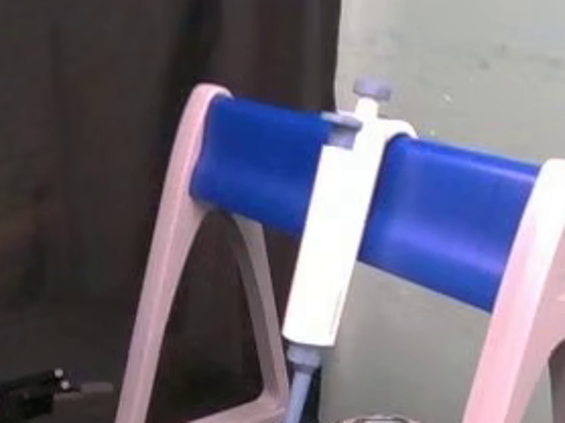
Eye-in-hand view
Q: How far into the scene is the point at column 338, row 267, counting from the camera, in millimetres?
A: 414 millimetres
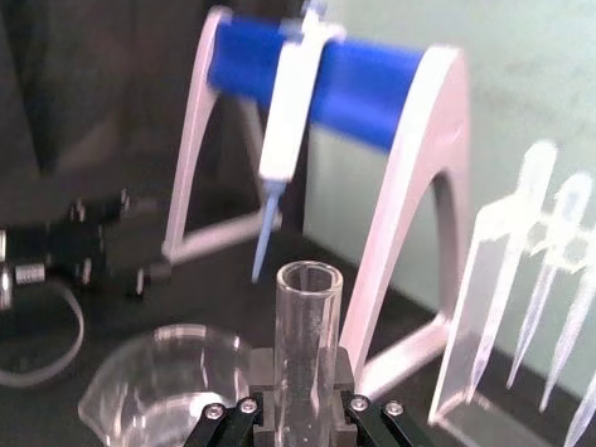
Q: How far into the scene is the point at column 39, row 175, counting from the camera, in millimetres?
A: 788 millimetres
